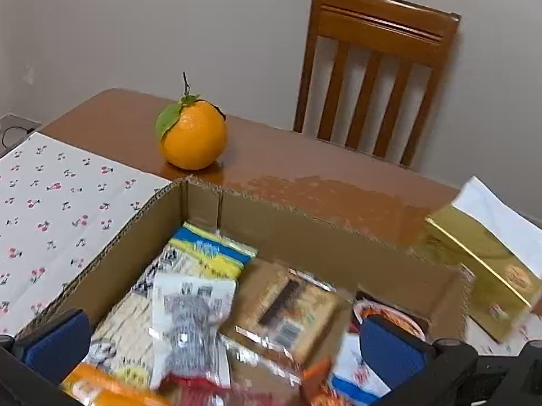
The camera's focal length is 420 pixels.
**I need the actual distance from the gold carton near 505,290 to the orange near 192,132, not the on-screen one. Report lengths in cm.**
Around 34.8 centimetres.

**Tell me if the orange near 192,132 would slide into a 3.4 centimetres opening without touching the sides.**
no

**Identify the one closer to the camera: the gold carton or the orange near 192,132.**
The gold carton is closest.

